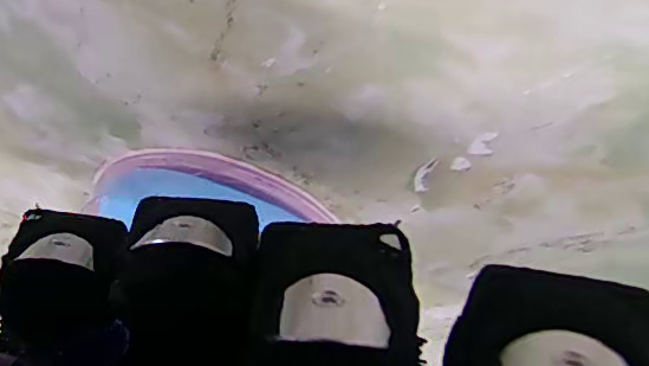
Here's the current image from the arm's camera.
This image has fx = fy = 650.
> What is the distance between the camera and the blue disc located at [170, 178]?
18.0 cm
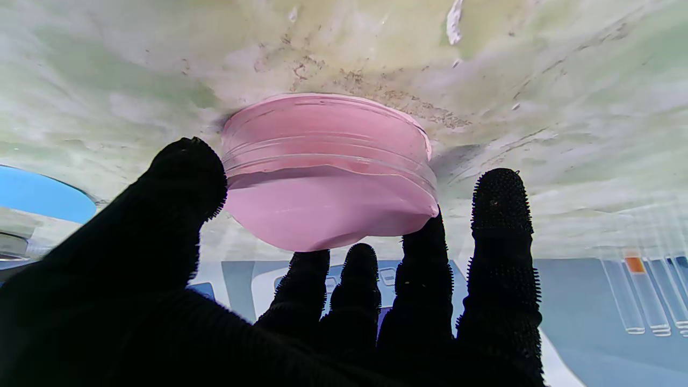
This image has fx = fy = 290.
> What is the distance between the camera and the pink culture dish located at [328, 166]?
8.7 cm
